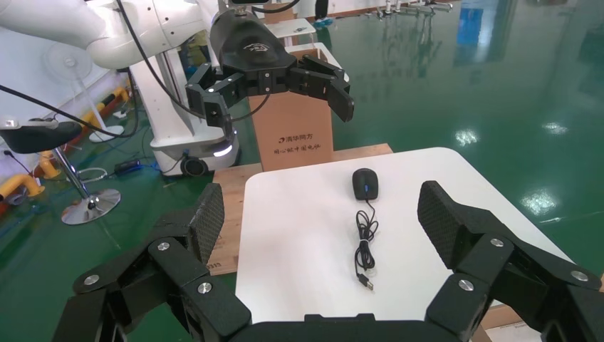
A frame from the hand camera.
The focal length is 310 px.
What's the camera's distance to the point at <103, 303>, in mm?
Approximately 79 mm

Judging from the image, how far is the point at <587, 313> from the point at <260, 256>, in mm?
Approximately 544 mm

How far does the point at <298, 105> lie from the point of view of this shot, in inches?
Approximately 45.2 in

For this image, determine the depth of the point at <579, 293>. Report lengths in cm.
Approximately 7.9 cm

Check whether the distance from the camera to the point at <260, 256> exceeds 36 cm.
Yes

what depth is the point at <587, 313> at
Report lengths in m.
Approximately 0.075 m

